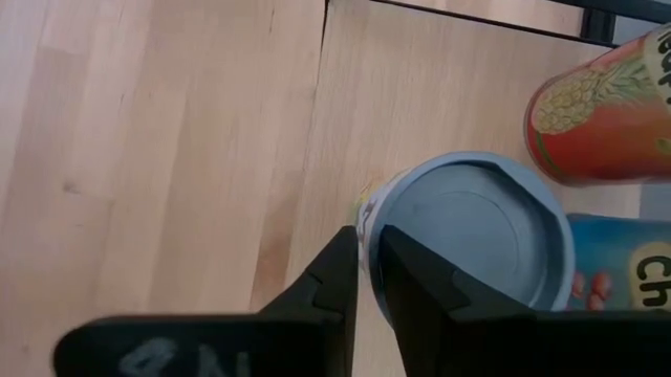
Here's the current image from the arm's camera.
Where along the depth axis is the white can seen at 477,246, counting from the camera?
Estimated at 4.0 inches.
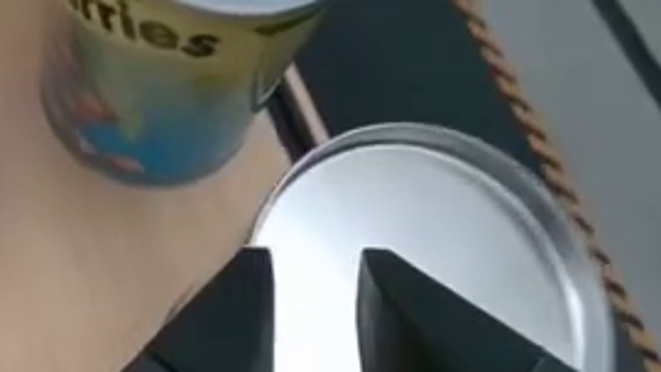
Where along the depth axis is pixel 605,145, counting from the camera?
Estimated at 67.9 inches.
